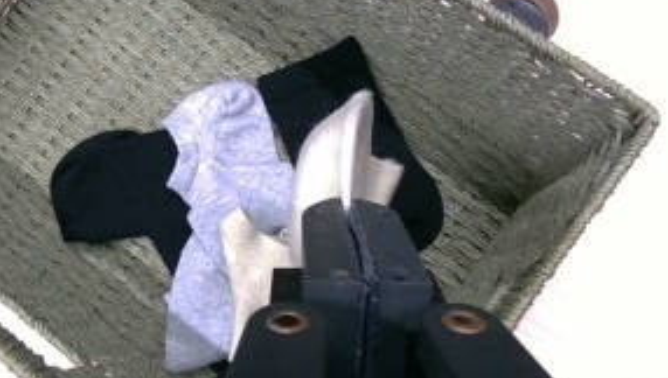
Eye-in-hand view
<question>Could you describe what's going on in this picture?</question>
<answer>A dark gripper reaches into a greenish-grey woven basket and pinches a whitish piece of fabric that looks like a sock. Black and light bluish-grey socks lie around it in the basket. The surface outside the basket is very pale.</answer>
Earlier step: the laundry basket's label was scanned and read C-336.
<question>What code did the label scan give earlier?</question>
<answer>The label scan gave C-336.</answer>
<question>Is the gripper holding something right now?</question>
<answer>Yes, something whitish.</answer>
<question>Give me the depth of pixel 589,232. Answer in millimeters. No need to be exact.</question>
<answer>approx. 340 millimetres</answer>
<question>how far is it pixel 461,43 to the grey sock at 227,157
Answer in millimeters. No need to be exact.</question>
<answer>approx. 157 millimetres</answer>
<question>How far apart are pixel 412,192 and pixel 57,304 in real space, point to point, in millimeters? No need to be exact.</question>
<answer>approx. 234 millimetres</answer>
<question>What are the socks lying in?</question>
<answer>A woven basket.</answer>
